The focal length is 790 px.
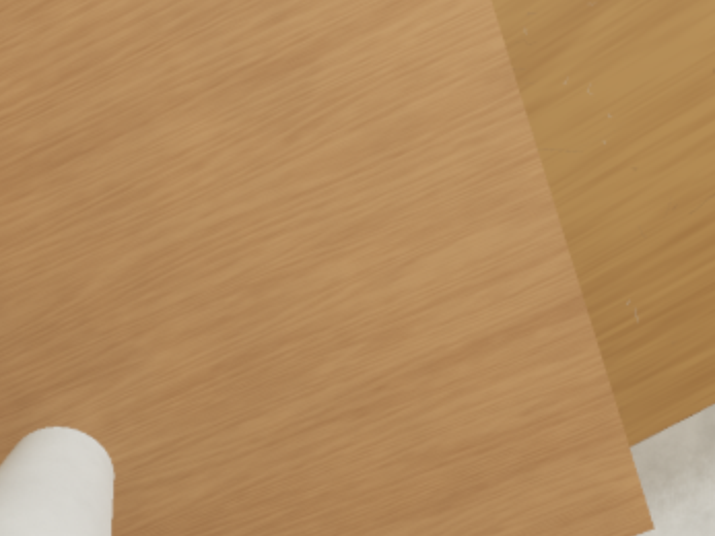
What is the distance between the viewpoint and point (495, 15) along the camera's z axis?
33.5cm

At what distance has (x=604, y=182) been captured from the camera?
36.3cm

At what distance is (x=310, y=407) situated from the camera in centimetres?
37.1

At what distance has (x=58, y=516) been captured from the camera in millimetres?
279

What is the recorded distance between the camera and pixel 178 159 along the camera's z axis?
33.0 cm

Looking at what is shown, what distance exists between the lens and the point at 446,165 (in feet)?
1.145

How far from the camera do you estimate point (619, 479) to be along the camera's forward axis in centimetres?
40.8

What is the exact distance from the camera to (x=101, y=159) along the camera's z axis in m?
0.325
